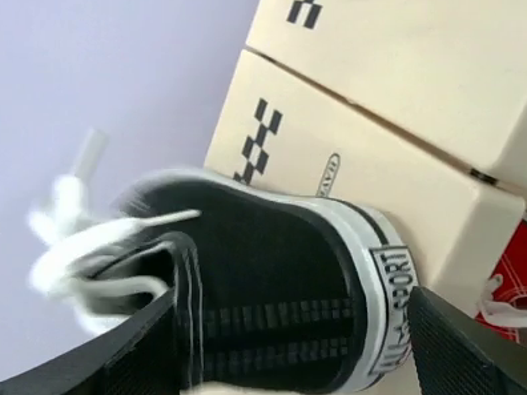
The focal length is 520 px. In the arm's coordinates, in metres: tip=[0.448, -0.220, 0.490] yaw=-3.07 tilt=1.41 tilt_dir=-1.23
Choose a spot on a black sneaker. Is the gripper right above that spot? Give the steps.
Black sneaker: pixel (284, 299)
Spot straight below the gripper: (299, 299)
Offset right in the picture ≈ 0.004 m
Offset up in the picture ≈ -0.002 m
Picture right, in the arm's axes = (cos(yaw), sin(yaw)) = (cos(-3.07), sin(-3.07)) = (-0.997, -0.072)
Picture up, in the arm's axes = (-sin(yaw), cos(yaw)) = (0.072, -0.997)
Move = offset right · picture right + offset up · picture up = 0.004 · (-0.997, -0.072) + (-0.002) · (0.072, -0.997) = (-0.004, 0.002) m
Target = tip + move = (0.448, -0.220) + (-0.004, 0.002) = (0.444, -0.218) m
Distance to move = √((-0.004)² + 0.002²) = 0.004 m
Lined up (within 0.02 m)? 0.004 < 0.02, so yes
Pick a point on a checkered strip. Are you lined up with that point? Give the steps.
Checkered strip: pixel (257, 142)
Spot straight below the gripper: (299, 299)
Offset right in the picture ≈ -0.117 m
Offset up in the picture ≈ 0.128 m
Picture right, in the arm's axes = (cos(yaw), sin(yaw)) = (cos(-3.07), sin(-3.07)) = (-0.997, -0.072)
Picture up, in the arm's axes = (-sin(yaw), cos(yaw)) = (0.072, -0.997)
Move = offset right · picture right + offset up · picture up = -0.117 · (-0.997, -0.072) + 0.128 · (0.072, -0.997) = (0.126, -0.119) m
Target = tip + move = (0.448, -0.220) + (0.126, -0.119) = (0.574, -0.339) m
Distance to move = √(0.126² + (-0.119)²) = 0.173 m
Lined up (within 0.02 m)? 0.173 ≥ 0.02, so no
